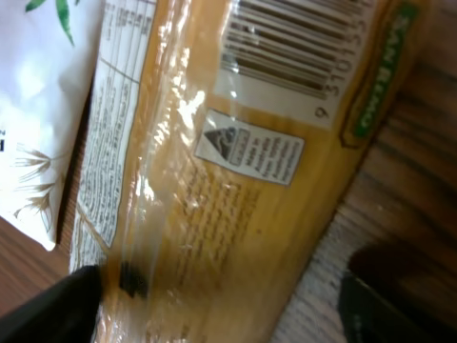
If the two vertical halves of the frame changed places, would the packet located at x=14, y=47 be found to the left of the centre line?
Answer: no
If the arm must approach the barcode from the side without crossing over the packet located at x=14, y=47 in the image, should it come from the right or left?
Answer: right
